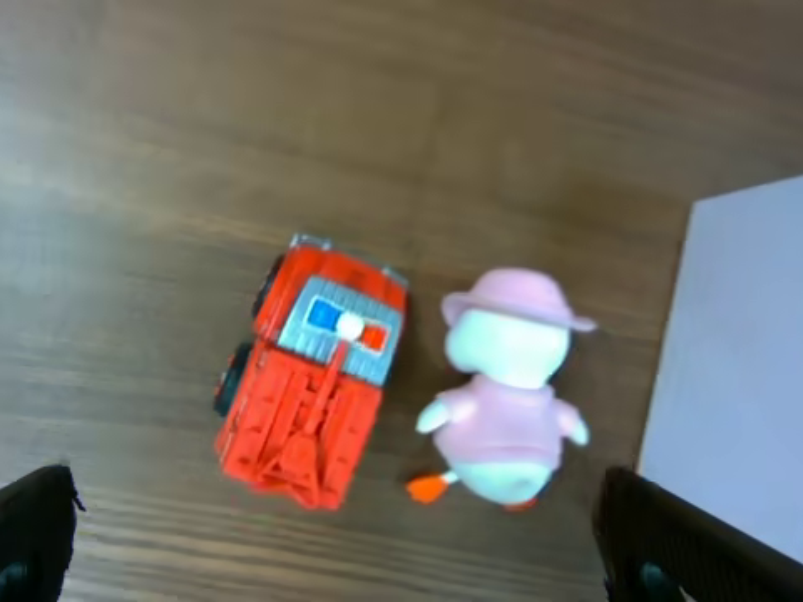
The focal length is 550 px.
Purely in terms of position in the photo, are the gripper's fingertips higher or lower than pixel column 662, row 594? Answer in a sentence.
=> The gripper's fingertips are higher in the photo.
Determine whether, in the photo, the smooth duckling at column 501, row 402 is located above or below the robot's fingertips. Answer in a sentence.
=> The smooth duckling at column 501, row 402 appears above the robot's fingertips in the photo.
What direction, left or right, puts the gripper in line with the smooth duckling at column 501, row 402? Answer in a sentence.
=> To center on the smooth duckling at column 501, row 402, the arm must translate right.
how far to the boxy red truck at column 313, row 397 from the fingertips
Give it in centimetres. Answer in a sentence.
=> The straight-line distance between the gripper tips and the boxy red truck at column 313, row 397 is 9.3 centimetres.
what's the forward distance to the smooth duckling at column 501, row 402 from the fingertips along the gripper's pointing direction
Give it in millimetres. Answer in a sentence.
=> The approach depth from the fingertips to the smooth duckling at column 501, row 402 is about 117 millimetres.
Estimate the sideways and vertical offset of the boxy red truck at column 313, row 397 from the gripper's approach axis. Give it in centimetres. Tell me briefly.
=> The gripper should go 0.8 centimetres left and 4.0 centimetres down.
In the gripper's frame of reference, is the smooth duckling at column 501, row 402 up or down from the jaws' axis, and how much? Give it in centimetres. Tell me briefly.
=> Shift 6.7 centimetres down.
